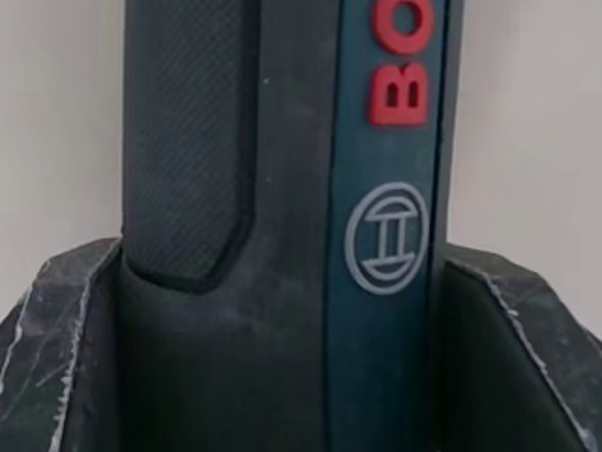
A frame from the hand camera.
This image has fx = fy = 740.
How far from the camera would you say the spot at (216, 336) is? ~7.4 centimeters
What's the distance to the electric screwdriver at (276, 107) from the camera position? ~6.8 centimeters
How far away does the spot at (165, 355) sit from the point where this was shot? ~7.7 centimeters
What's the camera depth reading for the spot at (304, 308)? ~7.2 centimeters
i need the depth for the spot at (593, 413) ~6.5 centimeters
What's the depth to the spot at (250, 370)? ~7.4 centimeters
